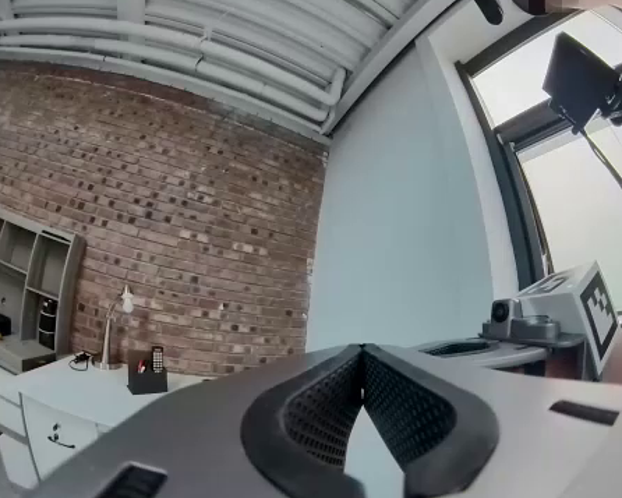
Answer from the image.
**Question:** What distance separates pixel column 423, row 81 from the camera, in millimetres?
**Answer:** It's 926mm away.

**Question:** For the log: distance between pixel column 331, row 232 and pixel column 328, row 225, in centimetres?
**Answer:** Approximately 7.5cm.

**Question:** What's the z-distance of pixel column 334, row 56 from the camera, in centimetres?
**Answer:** 127.9cm or so.

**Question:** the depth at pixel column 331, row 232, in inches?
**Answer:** Around 54.1in.

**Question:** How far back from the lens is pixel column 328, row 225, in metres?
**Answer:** I'd say 1.425m.

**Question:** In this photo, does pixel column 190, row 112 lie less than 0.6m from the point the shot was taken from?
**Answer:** Nope.

